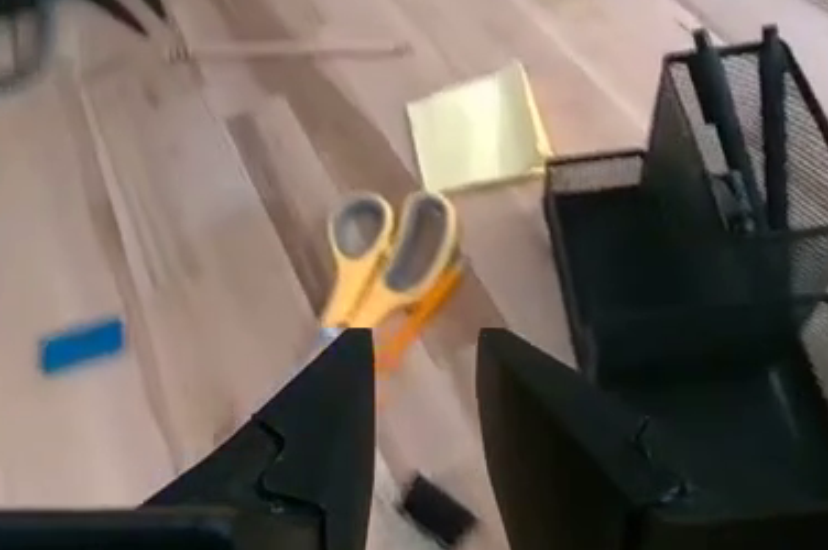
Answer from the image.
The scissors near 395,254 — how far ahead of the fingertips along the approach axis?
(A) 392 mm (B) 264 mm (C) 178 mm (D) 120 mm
(B) 264 mm
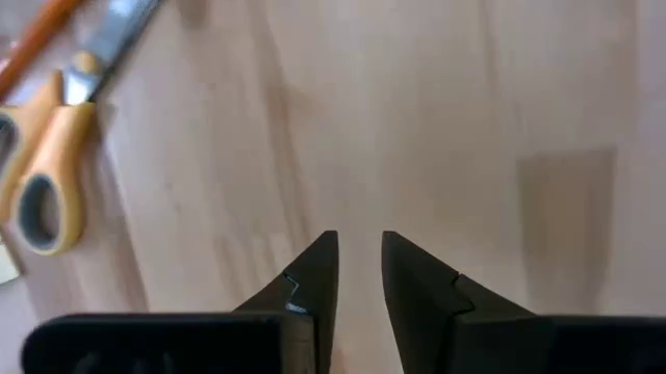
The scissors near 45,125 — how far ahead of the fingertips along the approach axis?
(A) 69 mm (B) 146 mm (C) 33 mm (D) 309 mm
(A) 69 mm
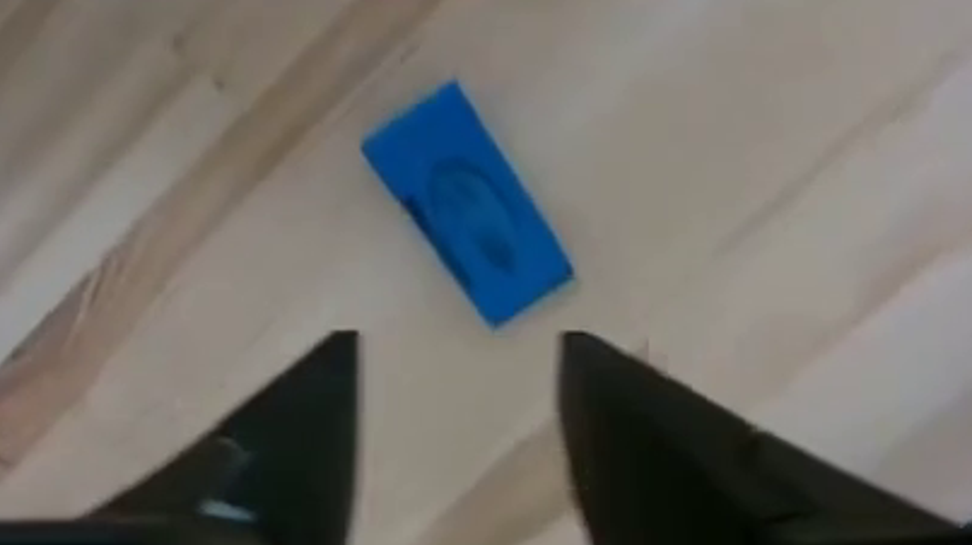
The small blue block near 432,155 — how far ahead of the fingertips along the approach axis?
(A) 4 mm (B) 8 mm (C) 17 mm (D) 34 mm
(D) 34 mm
